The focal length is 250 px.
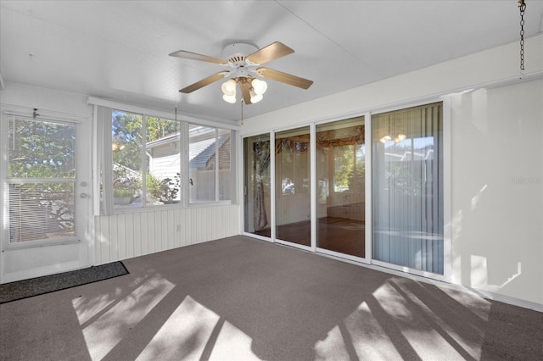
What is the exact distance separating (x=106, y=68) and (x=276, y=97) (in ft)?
7.50

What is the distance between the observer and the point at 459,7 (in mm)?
1973

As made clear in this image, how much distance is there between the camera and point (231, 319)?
226 cm

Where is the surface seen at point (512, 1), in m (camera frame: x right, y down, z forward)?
(1.83, -1.36, 1.92)

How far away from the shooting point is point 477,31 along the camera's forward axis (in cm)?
231

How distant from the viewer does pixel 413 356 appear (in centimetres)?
179

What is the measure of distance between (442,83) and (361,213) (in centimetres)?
190

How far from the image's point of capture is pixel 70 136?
3652 mm

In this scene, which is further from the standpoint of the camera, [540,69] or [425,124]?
[425,124]

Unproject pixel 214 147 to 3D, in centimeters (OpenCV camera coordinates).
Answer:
(-118, -67, 525)

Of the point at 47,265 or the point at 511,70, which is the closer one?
the point at 511,70

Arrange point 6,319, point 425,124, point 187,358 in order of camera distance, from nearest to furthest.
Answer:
point 187,358
point 6,319
point 425,124

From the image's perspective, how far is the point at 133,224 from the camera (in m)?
4.13

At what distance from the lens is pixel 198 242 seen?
4957 millimetres

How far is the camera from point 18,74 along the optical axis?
9.83 feet

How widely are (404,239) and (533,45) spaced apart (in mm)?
2374

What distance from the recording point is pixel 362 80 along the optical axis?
3.40m

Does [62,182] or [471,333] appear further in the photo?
[62,182]

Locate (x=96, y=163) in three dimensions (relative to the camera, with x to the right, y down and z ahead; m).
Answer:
(-2.56, -0.24, 3.71)

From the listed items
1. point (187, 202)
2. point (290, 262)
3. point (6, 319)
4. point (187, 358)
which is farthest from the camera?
point (187, 202)

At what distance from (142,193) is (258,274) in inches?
95.1

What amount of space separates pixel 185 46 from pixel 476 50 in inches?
117

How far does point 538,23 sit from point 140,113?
16.0 feet
